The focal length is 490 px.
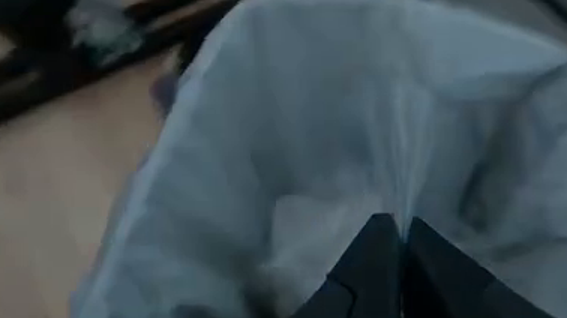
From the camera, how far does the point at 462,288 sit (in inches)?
2.68

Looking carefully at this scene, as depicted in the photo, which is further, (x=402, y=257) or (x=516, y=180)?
(x=516, y=180)

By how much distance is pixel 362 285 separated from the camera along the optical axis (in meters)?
0.071

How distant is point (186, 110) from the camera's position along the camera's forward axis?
218 mm

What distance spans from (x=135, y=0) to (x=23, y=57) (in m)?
0.147

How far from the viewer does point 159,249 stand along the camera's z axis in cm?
21.0

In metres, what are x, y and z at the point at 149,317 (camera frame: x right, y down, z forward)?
(-0.052, 0.063, 0.202)

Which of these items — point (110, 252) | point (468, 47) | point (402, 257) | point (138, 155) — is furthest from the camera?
point (138, 155)

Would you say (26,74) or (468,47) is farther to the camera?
(26,74)

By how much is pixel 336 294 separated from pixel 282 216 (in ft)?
0.779

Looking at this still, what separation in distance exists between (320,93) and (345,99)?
0.015m

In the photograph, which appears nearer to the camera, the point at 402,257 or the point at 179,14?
the point at 402,257

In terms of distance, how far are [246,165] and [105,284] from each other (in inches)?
4.01

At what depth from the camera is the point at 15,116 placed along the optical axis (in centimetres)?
59.1

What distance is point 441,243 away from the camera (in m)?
0.086

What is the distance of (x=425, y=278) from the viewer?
0.074m

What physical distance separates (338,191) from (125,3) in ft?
1.513

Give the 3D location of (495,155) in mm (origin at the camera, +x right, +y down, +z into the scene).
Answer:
(114, -2, 248)

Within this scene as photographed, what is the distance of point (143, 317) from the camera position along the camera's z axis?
0.653 feet

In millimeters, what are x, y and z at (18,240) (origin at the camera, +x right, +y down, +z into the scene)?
(-260, 81, 517)

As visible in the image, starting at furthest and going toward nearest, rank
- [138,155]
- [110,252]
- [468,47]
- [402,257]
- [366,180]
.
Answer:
[138,155], [366,180], [468,47], [110,252], [402,257]

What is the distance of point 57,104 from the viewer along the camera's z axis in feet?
1.953

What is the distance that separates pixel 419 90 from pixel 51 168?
44.3 centimetres
